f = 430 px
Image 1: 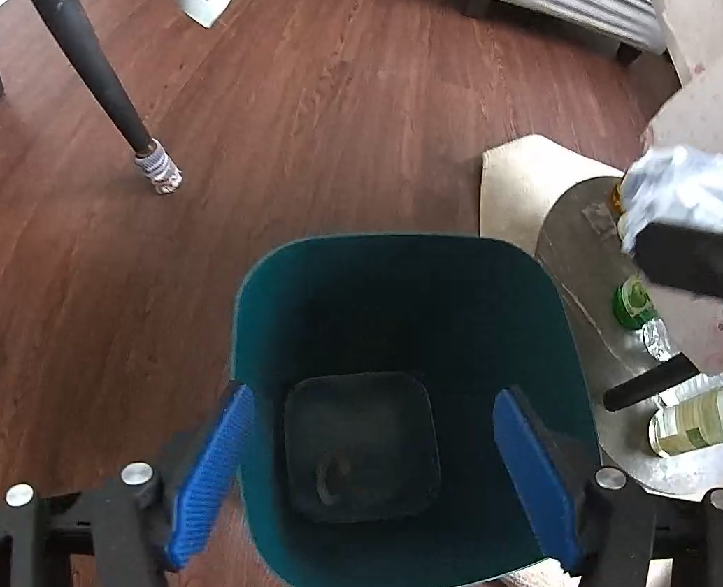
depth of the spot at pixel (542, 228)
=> The depth is 20.0 in.
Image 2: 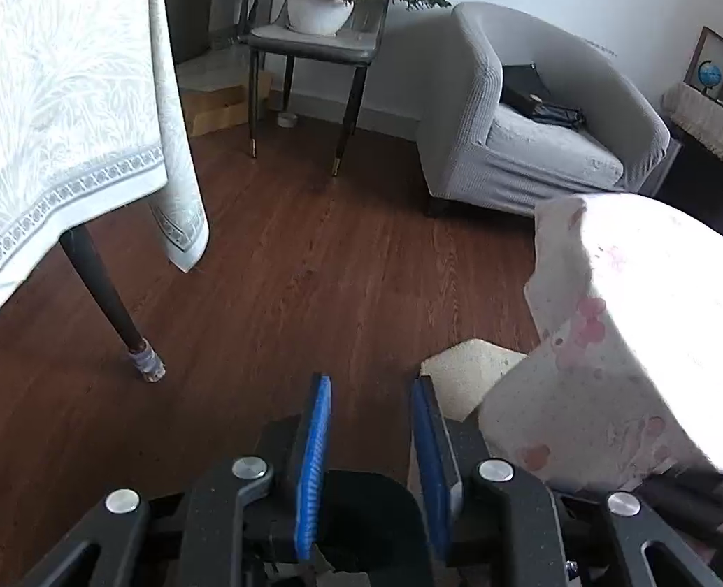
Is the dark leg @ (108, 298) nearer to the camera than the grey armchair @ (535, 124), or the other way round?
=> The dark leg is nearer.
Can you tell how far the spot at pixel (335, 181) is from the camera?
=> Roughly 54.0 in.
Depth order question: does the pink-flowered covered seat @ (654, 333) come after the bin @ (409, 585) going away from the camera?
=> no
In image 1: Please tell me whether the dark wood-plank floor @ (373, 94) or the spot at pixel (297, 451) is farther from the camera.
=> The dark wood-plank floor @ (373, 94) is farther.
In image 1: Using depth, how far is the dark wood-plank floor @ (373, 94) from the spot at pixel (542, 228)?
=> Around 17.6 in.
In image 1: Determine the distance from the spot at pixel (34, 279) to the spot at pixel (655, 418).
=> My estimate is 34.2 in.
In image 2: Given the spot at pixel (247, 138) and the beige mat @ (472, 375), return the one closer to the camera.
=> Pretty sure it's the beige mat @ (472, 375).
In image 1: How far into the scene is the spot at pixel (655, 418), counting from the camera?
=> It's roughly 16.1 in from the lens.
